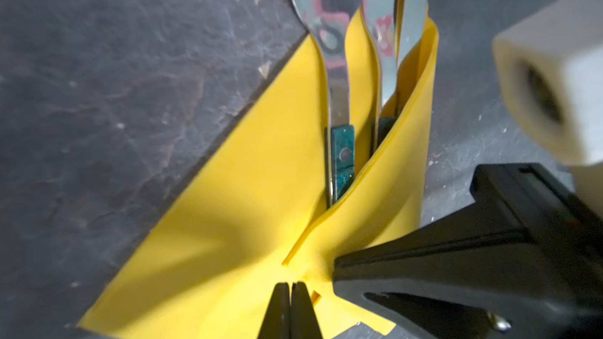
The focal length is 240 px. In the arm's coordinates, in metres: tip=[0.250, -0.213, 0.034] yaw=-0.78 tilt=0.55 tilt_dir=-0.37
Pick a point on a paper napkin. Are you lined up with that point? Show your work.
Paper napkin: pixel (239, 250)
Where the gripper would land: (262, 263)
Gap right in the image ≈ -0.011 m
Gap up in the image ≈ 0.010 m
Image right, in the arm's axes = (cos(yaw), sin(yaw)) = (cos(-0.78), sin(-0.78)) = (0.711, -0.703)
Image up, in the arm's axes = (-sin(yaw), cos(yaw)) = (0.703, 0.711)
Move = gap right * image right + gap up * image up = -0.011 * (0.711, -0.703) + 0.010 * (0.703, 0.711) = (-0.001, 0.015) m
New position = tip + move = (0.250, -0.213) + (-0.001, 0.015) = (0.249, -0.198) m
Distance to move = sqrt((-0.001)^2 + 0.015^2) = 0.015 m
Lined up (within 0.02 m)? 0.015 < 0.02, so yes
